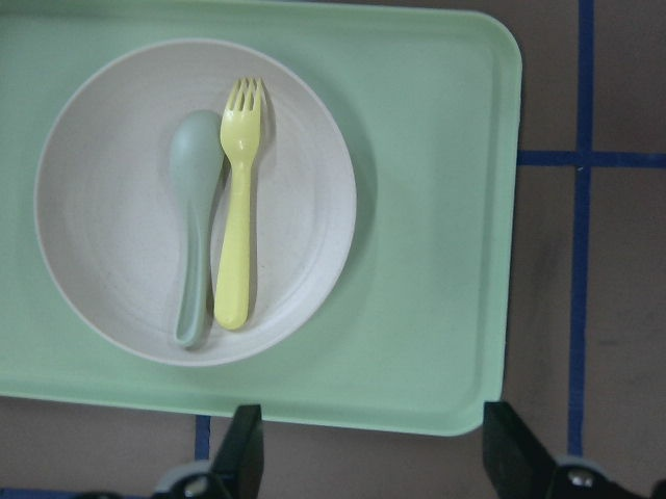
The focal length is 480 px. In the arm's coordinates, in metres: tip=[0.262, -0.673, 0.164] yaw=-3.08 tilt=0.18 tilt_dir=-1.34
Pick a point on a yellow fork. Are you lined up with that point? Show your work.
Yellow fork: pixel (241, 119)
Where the gripper would land: (363, 355)
Gap right in the picture ~ -0.072 m
Gap up in the picture ~ 0.151 m
Picture right, in the arm's axes = (cos(yaw), sin(yaw)) = (cos(-3.08), sin(-3.08)) = (-0.998, -0.062)
Picture up, in the arm's axes = (-sin(yaw), cos(yaw)) = (0.062, -0.998)
Move = gap right * picture right + gap up * picture up = -0.072 * (-0.998, -0.062) + 0.151 * (0.062, -0.998) = (0.081, -0.146) m
Goal = tip + move = (0.262, -0.673) + (0.081, -0.146) = (0.343, -0.819) m
Length of the move = sqrt(0.081**2 + (-0.146)**2) = 0.167 m
Lined up (within 0.02 m)? 0.167 >= 0.02, so no
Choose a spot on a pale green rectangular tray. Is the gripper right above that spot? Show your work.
Pale green rectangular tray: pixel (401, 352)
Where the gripper would land: (363, 355)
Gap right in the picture ~ 0.024 m
Gap up in the picture ~ 0.002 m
Picture right, in the arm's axes = (cos(yaw), sin(yaw)) = (cos(-3.08), sin(-3.08)) = (-0.998, -0.062)
Picture up, in the arm's axes = (-sin(yaw), cos(yaw)) = (0.062, -0.998)
Move = gap right * picture right + gap up * picture up = 0.024 * (-0.998, -0.062) + 0.002 * (0.062, -0.998) = (-0.024, -0.003) m
Goal = tip + move = (0.262, -0.673) + (-0.024, -0.003) = (0.238, -0.676) m
Length of the move = sqrt((-0.024)**2 + (-0.003)**2) = 0.024 m
Lined up (within 0.02 m)? 0.024 >= 0.02, so no
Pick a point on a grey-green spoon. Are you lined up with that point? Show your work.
Grey-green spoon: pixel (195, 161)
Where the gripper would land: (363, 355)
Gap right in the picture ~ -0.102 m
Gap up in the picture ~ 0.127 m
Picture right, in the arm's axes = (cos(yaw), sin(yaw)) = (cos(-3.08), sin(-3.08)) = (-0.998, -0.062)
Picture up, in the arm's axes = (-sin(yaw), cos(yaw)) = (0.062, -0.998)
Move = gap right * picture right + gap up * picture up = -0.102 * (-0.998, -0.062) + 0.127 * (0.062, -0.998) = (0.110, -0.120) m
Goal = tip + move = (0.262, -0.673) + (0.110, -0.120) = (0.372, -0.793) m
Length of the move = sqrt(0.110**2 + (-0.120)**2) = 0.163 m
Lined up (within 0.02 m)? 0.163 >= 0.02, so no
